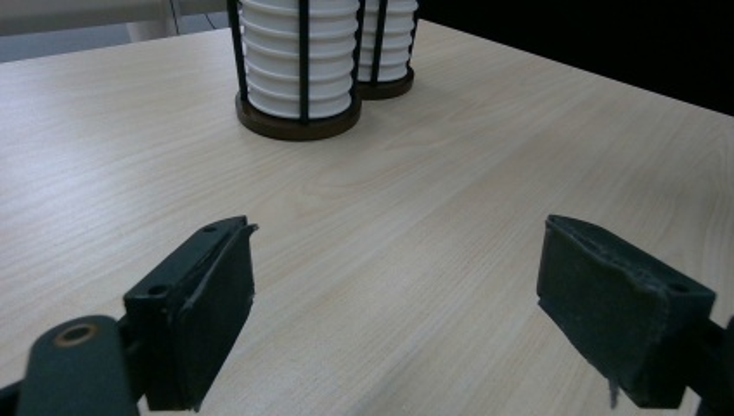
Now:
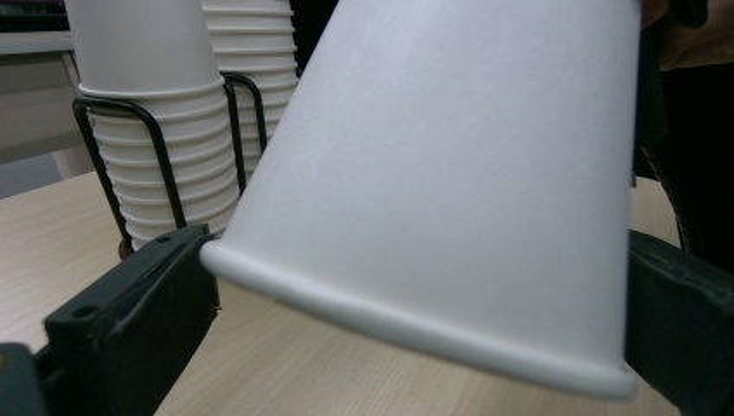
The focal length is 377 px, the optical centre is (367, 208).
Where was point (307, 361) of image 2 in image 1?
[416, 223]
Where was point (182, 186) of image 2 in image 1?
[314, 42]
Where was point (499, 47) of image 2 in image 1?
out of view
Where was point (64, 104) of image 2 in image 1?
out of view
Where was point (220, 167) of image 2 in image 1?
[350, 30]
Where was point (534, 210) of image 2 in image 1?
out of view
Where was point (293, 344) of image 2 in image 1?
[402, 207]
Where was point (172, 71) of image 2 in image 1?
out of view
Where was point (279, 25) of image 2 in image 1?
out of view
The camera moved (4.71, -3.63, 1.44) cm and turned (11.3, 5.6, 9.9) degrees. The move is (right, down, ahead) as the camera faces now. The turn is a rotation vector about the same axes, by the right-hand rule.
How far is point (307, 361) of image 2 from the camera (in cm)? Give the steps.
In image 1: (416, 223)
Lens distortion: small
Without the rotation = (416, 223) rotated by (-11.3, -5.6, -9.9) degrees = (388, 293)
Shift in x = 388 − 307 = 81 px
Pixels from centre = 388 − 367 = 21 px
Depth = (focal length × move right − pixels from centre × move ahead) ÷ shift = (377 × 4.71 − 21 × 1.44) ÷ 81 = (1775.67 − 30.24) ÷ 81 = 1745.43 ÷ 81 = 21.5 cm
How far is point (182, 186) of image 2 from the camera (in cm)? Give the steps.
In image 1: (314, 42)
Lens distortion: small
Without the rotation = (314, 42) rotated by (-11.3, -5.6, -9.9) degrees = (260, 136)
Shift in x = 260 − 182 = 78 px
Pixels from centre = 260 − 367 = -107 px
Depth = (focal length × move right − pixels from centre × move ahead) ÷ shift = (377 × 4.71 − (-107) × 1.44) ÷ 78 = (1775.67 − (-154.08)) ÷ 78 = 1929.75 ÷ 78 = 24.7 cm
